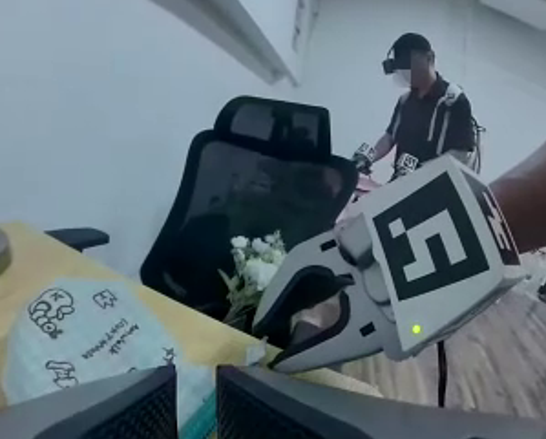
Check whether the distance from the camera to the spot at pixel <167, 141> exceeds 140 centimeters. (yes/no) No.
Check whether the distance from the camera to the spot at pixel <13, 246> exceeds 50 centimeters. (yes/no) No.
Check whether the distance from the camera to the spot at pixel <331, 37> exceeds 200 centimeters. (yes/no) Yes.
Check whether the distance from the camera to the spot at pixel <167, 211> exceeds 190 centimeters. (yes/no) No.
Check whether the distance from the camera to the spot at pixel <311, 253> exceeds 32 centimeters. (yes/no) No.
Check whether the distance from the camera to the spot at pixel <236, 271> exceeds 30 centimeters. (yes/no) Yes.
